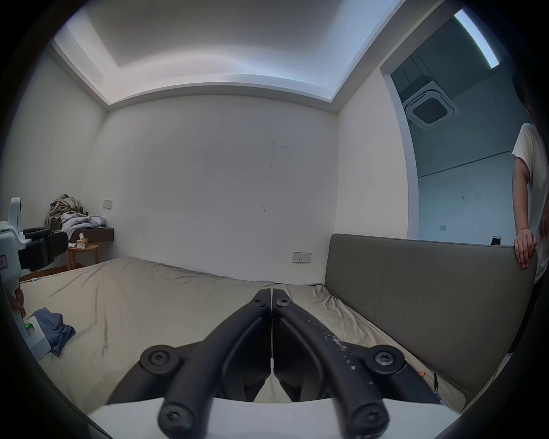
- Can you tell how far the surface at [146, 147] is from the camera? A rough figure will do. Reply in plain English.
- 4 feet from the camera.
- At what distance from the camera does the surface at [224, 302] appear? A rough figure will do. Reply in plain English.
- It's roughly 3 feet from the lens.
- The surface at [334, 230] or the surface at [358, 165], which one's closer? Reply in plain English.
- I'd say the surface at [358, 165].
